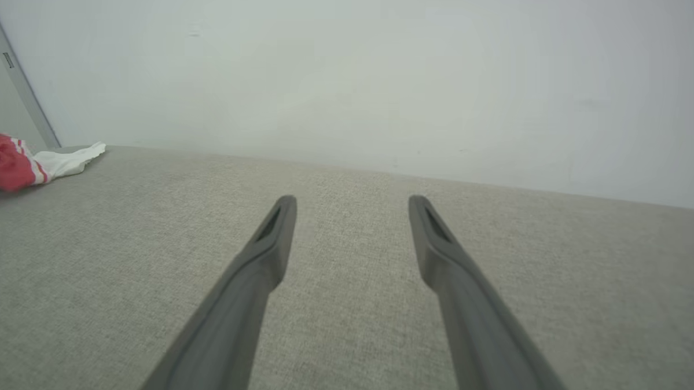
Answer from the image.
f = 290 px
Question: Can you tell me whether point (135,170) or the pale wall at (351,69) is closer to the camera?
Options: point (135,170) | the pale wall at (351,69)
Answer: point (135,170)

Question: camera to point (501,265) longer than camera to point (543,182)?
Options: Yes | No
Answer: No

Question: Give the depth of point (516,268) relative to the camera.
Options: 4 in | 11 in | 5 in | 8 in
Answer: 8 in

